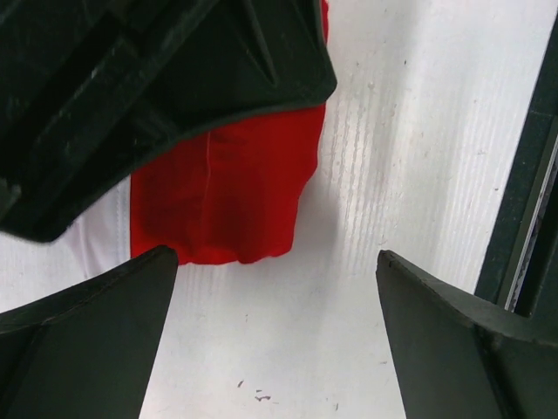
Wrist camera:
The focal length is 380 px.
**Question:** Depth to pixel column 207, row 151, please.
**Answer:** Roughly 15 centimetres.

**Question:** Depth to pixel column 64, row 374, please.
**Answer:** Roughly 8 centimetres.

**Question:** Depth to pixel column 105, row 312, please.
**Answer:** Roughly 9 centimetres.

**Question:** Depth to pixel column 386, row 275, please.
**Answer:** Roughly 13 centimetres.

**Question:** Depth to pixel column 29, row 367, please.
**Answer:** Roughly 7 centimetres.

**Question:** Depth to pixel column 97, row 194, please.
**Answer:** Roughly 9 centimetres.

